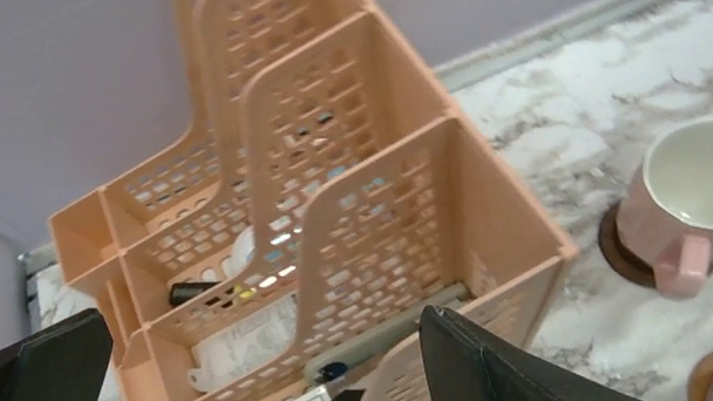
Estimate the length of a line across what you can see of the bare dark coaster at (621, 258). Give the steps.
Real size ≈ 6.6 cm
Edge pixels: (604, 215), (639, 285)
Apparent size = √((639 - 604)² + (285 - 215)²) = 78 px
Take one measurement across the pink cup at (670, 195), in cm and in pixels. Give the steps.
Real size ≈ 11.0 cm
Edge pixels: (670, 133), (670, 294)
Apparent size = 294 - 133 = 161 px
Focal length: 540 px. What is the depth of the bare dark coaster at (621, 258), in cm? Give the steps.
Distance = focal length · real size / apparent size = 540 · 6.6 / 78 = 45.7 cm
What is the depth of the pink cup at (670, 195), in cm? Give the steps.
Distance = focal length · real size / apparent size = 540 · 11.0 / 161 = 36.9 cm
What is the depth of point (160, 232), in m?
0.497
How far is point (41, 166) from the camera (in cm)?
55.0
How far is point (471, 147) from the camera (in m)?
0.242
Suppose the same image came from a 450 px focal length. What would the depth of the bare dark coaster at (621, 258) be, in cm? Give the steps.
Distance = focal length · real size / apparent size = 450 · 6.6 / 78 = 38.1 cm
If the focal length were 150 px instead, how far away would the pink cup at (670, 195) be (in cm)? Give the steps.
Distance = focal length · real size / apparent size = 150 · 11.0 / 161 = 10.2 cm
